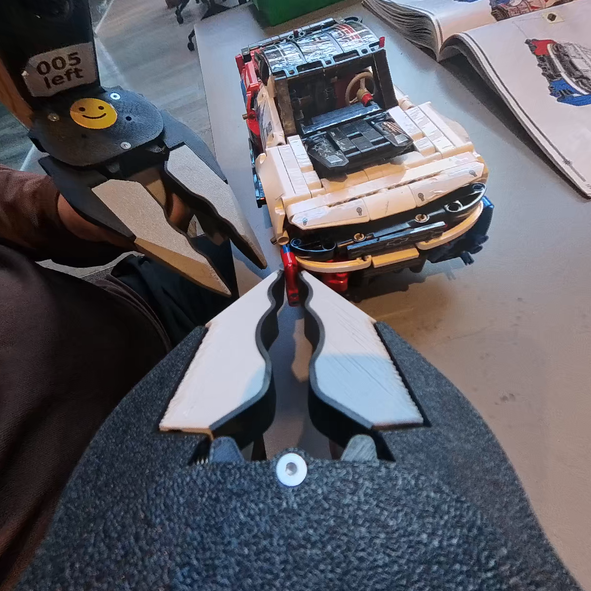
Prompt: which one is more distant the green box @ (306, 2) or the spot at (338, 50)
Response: The green box @ (306, 2).

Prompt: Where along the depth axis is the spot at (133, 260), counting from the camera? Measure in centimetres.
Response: 37.2 cm or so.

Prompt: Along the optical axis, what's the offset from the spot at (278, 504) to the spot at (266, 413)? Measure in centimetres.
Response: 2.5 cm behind.

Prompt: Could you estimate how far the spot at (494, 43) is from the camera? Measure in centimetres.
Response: That's 27.0 cm.

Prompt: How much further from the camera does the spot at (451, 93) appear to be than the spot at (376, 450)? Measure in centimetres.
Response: Close to 22.9 cm.

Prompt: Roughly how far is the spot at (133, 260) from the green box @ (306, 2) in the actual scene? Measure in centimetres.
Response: 54.0 cm or so.

